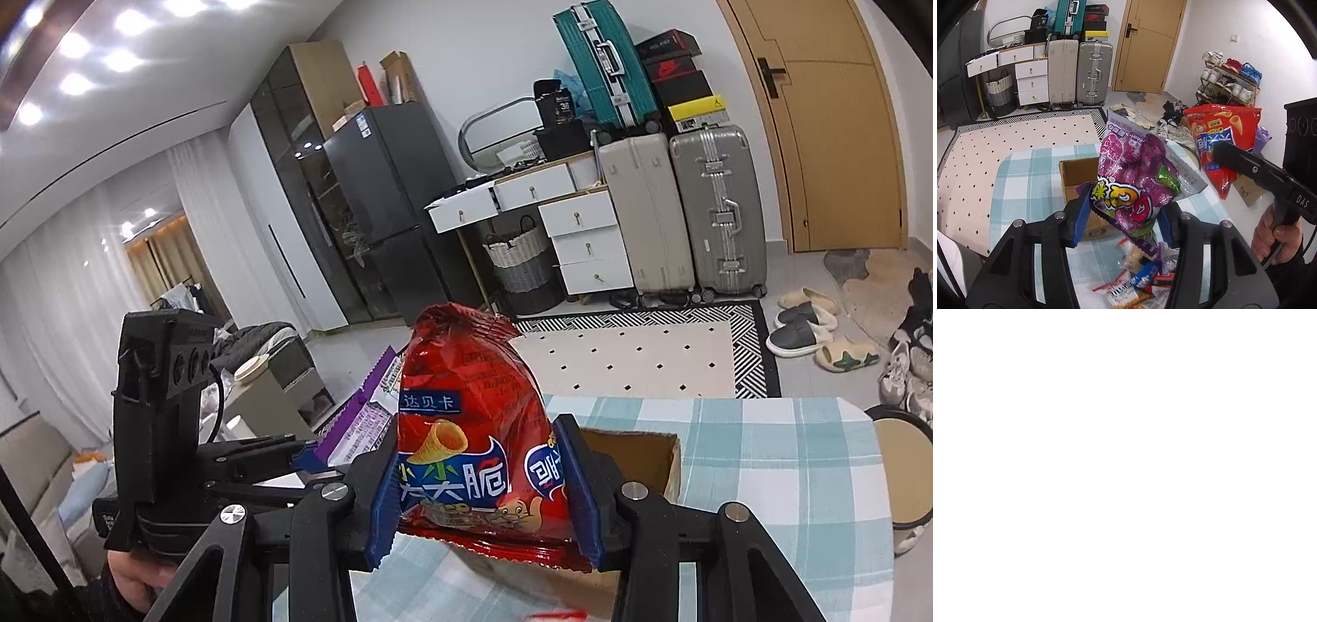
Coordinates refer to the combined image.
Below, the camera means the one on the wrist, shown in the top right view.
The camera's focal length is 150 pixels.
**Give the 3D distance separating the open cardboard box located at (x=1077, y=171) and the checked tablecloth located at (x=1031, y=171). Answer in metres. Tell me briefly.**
I get 0.185 meters.

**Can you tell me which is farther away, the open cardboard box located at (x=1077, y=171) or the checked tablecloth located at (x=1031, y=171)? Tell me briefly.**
The checked tablecloth, by depth.

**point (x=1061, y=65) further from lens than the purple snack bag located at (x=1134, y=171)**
Yes

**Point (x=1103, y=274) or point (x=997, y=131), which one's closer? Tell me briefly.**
Point (x=1103, y=274), I think.

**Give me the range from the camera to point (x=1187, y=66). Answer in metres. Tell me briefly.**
The camera is 1.896 meters from point (x=1187, y=66).

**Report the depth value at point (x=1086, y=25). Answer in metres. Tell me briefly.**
It's roughly 1.090 meters from the lens.

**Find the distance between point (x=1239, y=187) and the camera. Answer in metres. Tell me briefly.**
1.071 meters from the camera.

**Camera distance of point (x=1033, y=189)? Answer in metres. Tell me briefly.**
I'd estimate 0.350 meters.

